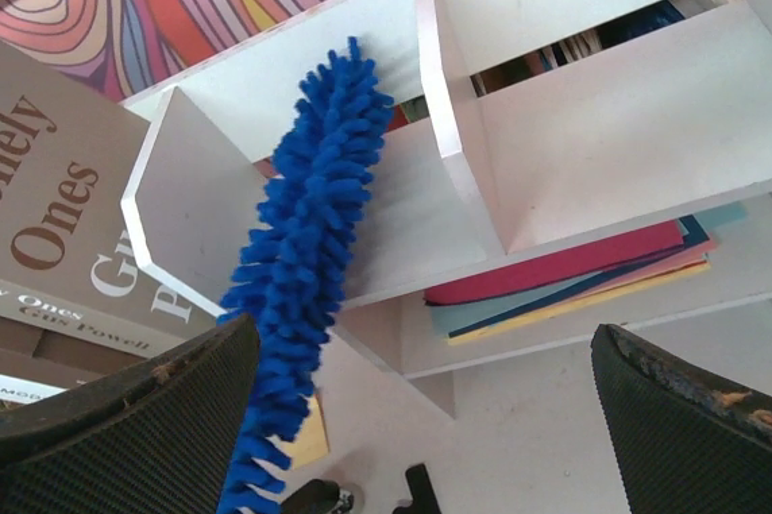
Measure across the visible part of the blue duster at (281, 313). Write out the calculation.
Real size ≈ 5.9 cm
Opposite edges: (226, 297), (328, 327)
Size in the image = √((328 − 226)² + (327 − 297)²) = 106 px
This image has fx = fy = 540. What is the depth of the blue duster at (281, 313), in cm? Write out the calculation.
Depth = focal length × real size ÷ size in the image = 540 × 5.9 ÷ 106 = 30.1 cm
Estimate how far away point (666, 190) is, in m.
0.295
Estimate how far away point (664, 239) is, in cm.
40.4
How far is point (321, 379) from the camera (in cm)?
63.5
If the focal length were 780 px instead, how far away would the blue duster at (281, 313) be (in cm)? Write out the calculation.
Depth = focal length × real size ÷ size in the image = 780 × 5.9 ÷ 106 = 43.4 cm
